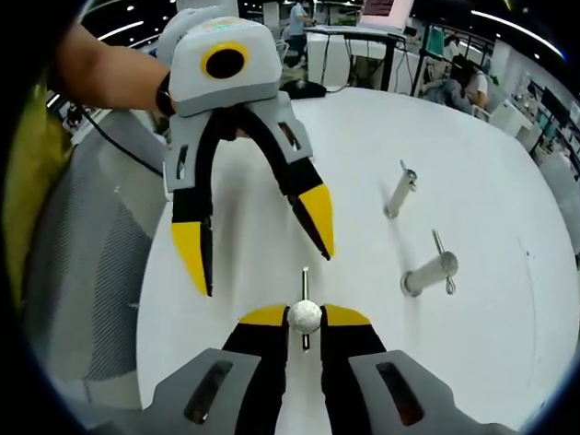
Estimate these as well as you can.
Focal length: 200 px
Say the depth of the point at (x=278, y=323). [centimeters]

8.2 centimeters.

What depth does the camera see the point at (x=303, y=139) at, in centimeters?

13.0 centimeters.

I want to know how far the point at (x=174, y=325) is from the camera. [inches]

6.0 inches.

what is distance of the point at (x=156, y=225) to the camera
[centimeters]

24.5 centimeters.

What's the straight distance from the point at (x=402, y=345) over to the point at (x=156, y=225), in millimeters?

341 millimeters.

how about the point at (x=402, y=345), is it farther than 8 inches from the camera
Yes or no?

No.

